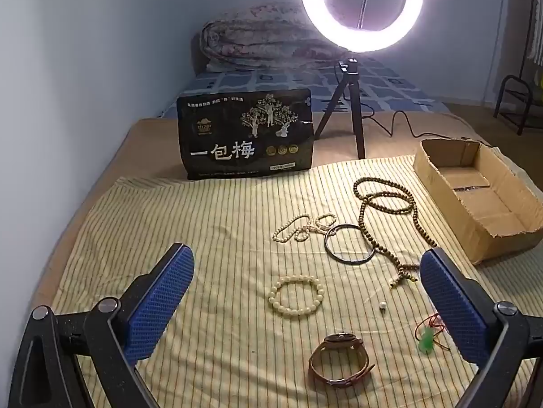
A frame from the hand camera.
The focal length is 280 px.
toward the black snack bag at x=230, y=133, the camera-relative depth direction for the brown leather watch at x=337, y=340: farther
In this photo, the way the brown leather watch at x=337, y=340 must go, left or right, to reach the striped cloth at x=227, y=357 is left.
The depth of the brown leather watch at x=337, y=340 relative to the tripod at x=349, y=67, from the camera's perspective: closer.
Given the location of the striped cloth at x=227, y=357, the move that brings the tripod at x=349, y=67 there in camera terms is 6.5 inches to the left, 15.4 inches down and 11.2 inches back.
To reach the black snack bag at x=230, y=133, the brown leather watch at x=337, y=340 would have to move horizontally in the image, toward the left.
the on-screen vertical direction for getting the tripod at x=349, y=67 to the black snack bag at x=230, y=133 is down
Vertical direction in the photo, the black snack bag at x=230, y=133 to the brown leather watch at x=337, y=340: down.
